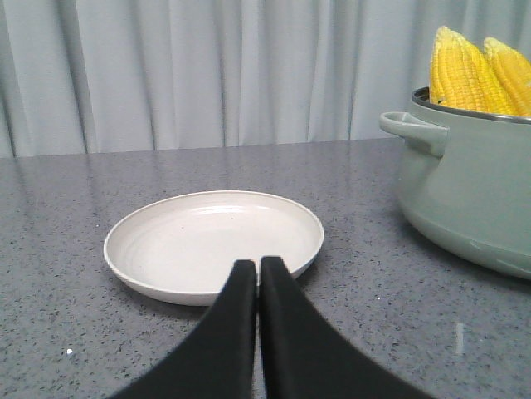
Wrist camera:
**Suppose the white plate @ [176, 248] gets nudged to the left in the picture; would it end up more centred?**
No.

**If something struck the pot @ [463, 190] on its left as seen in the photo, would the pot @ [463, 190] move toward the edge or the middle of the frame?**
The edge.

